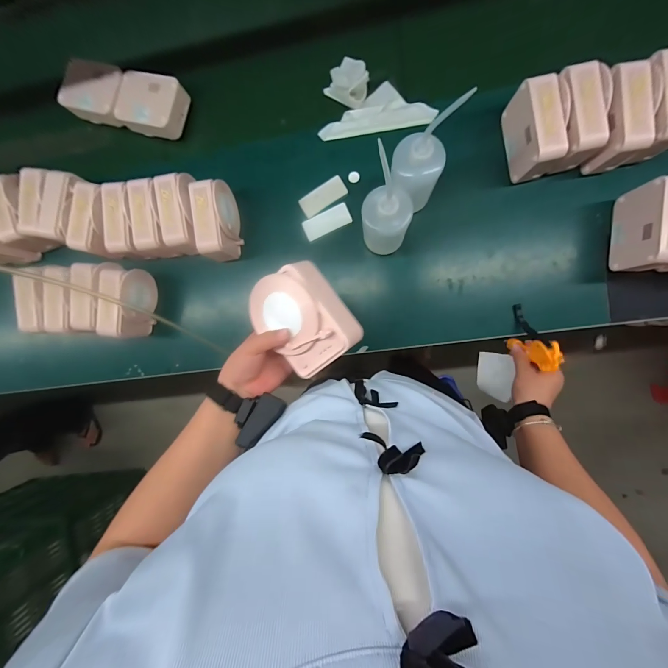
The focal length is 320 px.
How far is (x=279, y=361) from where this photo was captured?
0.45 metres

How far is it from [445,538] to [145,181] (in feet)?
2.16

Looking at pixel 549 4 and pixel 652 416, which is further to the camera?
pixel 652 416

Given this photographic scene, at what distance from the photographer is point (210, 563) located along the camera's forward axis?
17.9cm

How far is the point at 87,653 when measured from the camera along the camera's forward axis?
0.17 metres

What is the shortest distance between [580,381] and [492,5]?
4.648 feet

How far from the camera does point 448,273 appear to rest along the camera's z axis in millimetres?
598

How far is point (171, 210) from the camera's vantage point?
0.55 meters

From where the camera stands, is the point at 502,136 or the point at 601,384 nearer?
the point at 502,136

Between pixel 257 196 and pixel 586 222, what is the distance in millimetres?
613

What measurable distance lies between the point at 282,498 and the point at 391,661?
9.9cm

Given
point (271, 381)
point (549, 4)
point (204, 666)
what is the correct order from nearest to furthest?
point (204, 666) → point (271, 381) → point (549, 4)

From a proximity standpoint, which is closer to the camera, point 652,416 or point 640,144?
point 640,144

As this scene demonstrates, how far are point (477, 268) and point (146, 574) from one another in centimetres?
60.5

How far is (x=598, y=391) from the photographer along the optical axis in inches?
53.43

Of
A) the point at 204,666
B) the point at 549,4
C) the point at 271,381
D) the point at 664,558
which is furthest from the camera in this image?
the point at 664,558

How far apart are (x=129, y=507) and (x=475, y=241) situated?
0.66m

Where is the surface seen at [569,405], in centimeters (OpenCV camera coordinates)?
(107.4, 32.8, 144.0)

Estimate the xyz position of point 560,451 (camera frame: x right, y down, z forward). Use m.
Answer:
(0.314, 0.162, 0.436)

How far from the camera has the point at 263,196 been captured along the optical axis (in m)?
0.64

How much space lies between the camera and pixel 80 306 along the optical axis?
1.902 ft

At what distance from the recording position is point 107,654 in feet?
0.54

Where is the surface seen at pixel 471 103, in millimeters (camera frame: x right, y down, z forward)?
(249, -417, 570)
